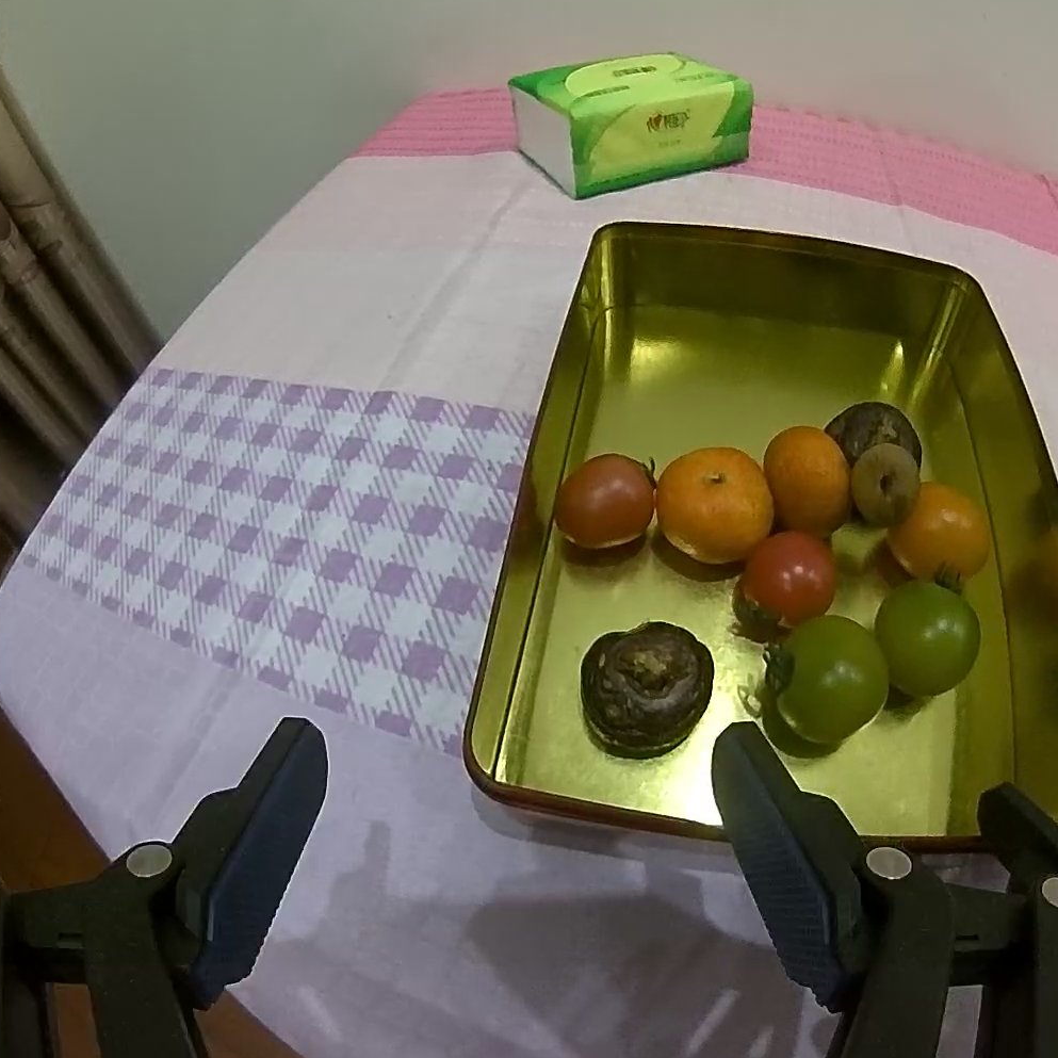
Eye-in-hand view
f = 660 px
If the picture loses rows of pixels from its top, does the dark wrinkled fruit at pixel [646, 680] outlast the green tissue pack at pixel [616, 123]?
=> yes
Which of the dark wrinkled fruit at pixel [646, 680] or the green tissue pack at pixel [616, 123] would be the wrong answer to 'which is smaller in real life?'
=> the green tissue pack
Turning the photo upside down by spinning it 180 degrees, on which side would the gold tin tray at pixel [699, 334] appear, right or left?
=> left
